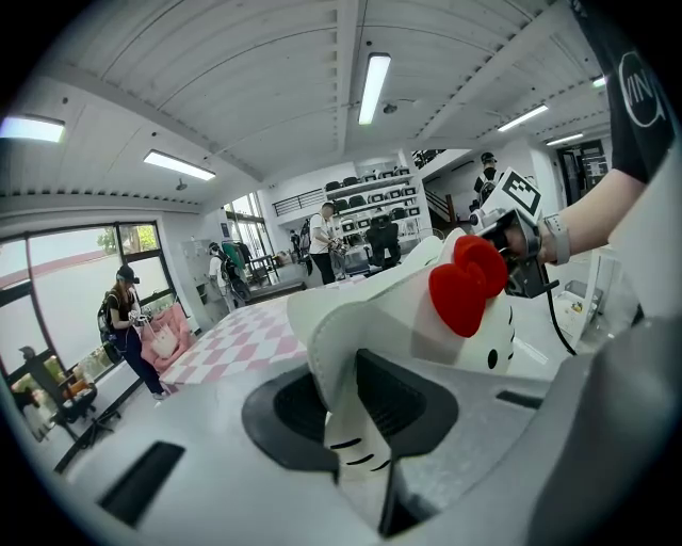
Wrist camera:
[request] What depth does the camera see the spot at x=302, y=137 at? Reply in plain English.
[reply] Its depth is about 2.35 m.
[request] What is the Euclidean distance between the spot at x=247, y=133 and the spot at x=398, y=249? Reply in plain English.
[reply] 3.05 m
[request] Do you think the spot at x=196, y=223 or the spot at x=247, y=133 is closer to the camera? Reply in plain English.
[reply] That's the spot at x=247, y=133.
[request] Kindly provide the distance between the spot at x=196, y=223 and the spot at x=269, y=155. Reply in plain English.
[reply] Somewhere around 2.61 m.
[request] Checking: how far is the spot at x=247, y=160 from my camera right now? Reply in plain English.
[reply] The camera is 2.46 m from the spot at x=247, y=160.
